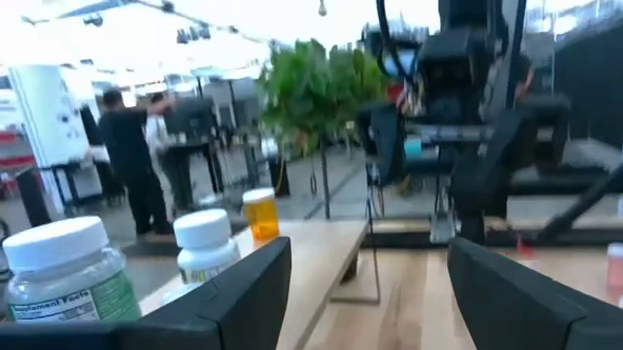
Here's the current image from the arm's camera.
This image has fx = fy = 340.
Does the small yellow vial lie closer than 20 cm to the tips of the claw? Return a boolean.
False
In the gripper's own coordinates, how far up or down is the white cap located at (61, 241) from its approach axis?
Down by 3.9 cm
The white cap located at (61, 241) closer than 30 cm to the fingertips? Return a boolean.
True
